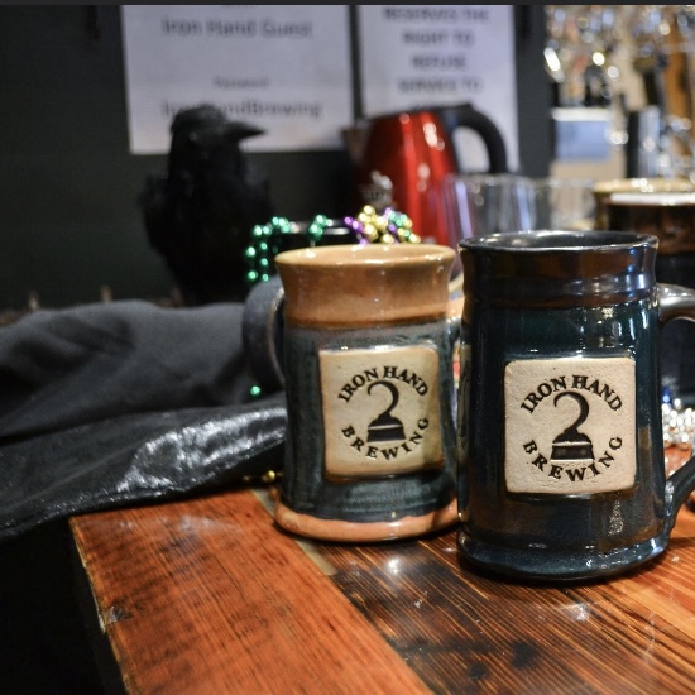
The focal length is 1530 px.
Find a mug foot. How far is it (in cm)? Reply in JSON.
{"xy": [554, 560], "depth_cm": 68.3}
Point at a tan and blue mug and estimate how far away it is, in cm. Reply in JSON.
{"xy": [368, 391], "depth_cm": 73.8}
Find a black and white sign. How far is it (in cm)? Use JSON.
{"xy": [240, 71], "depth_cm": 154.8}
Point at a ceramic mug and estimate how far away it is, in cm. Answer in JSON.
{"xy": [576, 403], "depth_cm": 67.7}
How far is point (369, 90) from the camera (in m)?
1.637
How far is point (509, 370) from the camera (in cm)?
68.0
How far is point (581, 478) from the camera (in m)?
0.679
